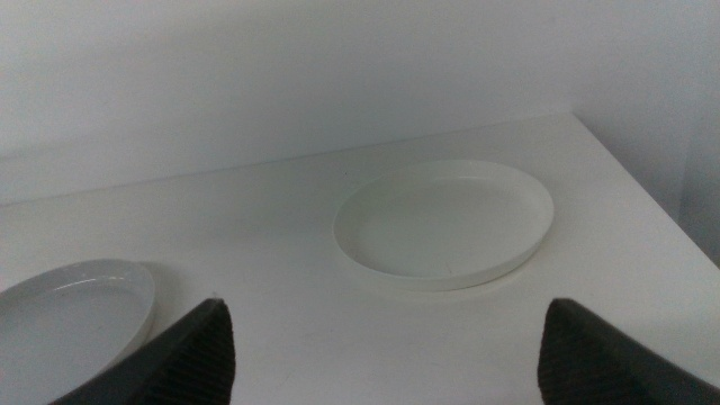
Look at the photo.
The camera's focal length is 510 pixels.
Operator: I want to know how far the point at (438, 284) is from the camera. (Unit: inches) Tell me briefly.
Robot: Depth: 14.5 inches.
Operator: I want to know how far the point at (630, 39) is from the camera. (Unit: inches) Tell me briefly.
Robot: Depth: 22.1 inches.
Operator: I want to know how far the point at (199, 267) is from the camera. (Unit: inches) Tell me briefly.
Robot: Depth: 18.5 inches.
Operator: I want to know how far the point at (417, 335) is from the camera. (Unit: inches) Tell me briefly.
Robot: Depth: 13.6 inches.
Operator: I want to know how far the point at (555, 38) is from the camera. (Unit: inches) Tell me briefly.
Robot: Depth: 22.1 inches.
